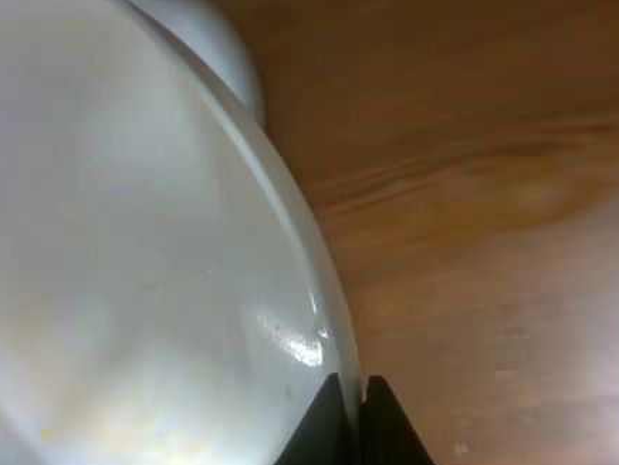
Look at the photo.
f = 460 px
[request] What's the distance between the spot at pixel (269, 70) and the spot at pixel (386, 353)? Answer in millimeters.
[reply] 234
[request] How far would I have to move to get from the spot at pixel (579, 150) to the spot at pixel (456, 177) in a straight line? Answer in millimeters.
[reply] 86
[request] What depth would a depth sensor at the camera report for the spot at pixel (612, 27)? Answer in millimeters.
[reply] 283
[request] Give me the depth of the spot at pixel (456, 177). Answer in millimeters.
[reply] 324
[request] Could you work out the distance between the spot at pixel (544, 299) and the spot at pixel (554, 121)? Answer in millimeters.
[reply] 127
[request] What's the distance to the spot at pixel (544, 299) from the camera position? Answer in millimeters.
[reply] 321
[request] From the camera, how far is the spot at pixel (579, 150)? Answer in millimeters.
[reply] 299
